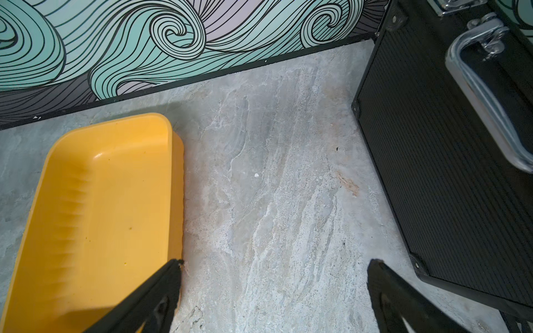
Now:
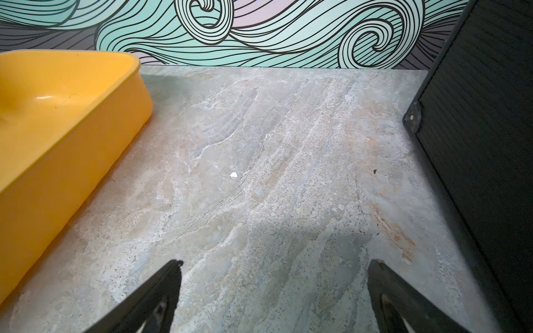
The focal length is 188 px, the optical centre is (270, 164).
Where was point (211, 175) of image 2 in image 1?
[243, 179]
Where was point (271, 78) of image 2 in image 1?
[254, 83]
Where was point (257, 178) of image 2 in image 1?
[270, 173]
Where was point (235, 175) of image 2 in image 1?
[257, 175]
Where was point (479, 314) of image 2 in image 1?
[384, 210]
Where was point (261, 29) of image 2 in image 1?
[232, 36]
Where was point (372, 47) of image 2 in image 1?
[327, 26]
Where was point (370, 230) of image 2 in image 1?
[336, 186]
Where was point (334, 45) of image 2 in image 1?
[296, 31]
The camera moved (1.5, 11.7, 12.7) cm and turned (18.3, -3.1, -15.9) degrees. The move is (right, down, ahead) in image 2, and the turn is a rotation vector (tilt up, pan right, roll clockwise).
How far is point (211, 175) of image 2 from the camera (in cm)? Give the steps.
Match in image 1: (243, 179)
Lens distortion: small
Corrected for the turn = (243, 179) rotated by (-18.3, 3.1, 15.9) degrees = (240, 235)
Shift in y = 235 - 175 = 60 px
Pixels from centre = 235 - 164 = 71 px
Depth = (focal length · move down - pixels from centre · move ahead) / shift = (188 · 11.7 - 71 · 12.7) / 60 = (2199.6 - 901.7) / 60 = 1297.9 / 60 = 21.6 cm
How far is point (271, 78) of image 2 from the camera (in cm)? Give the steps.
Match in image 1: (254, 83)
Lens distortion: small, but non-square pixels can throw off triangulation
Estimated depth ≈ 35.5 cm
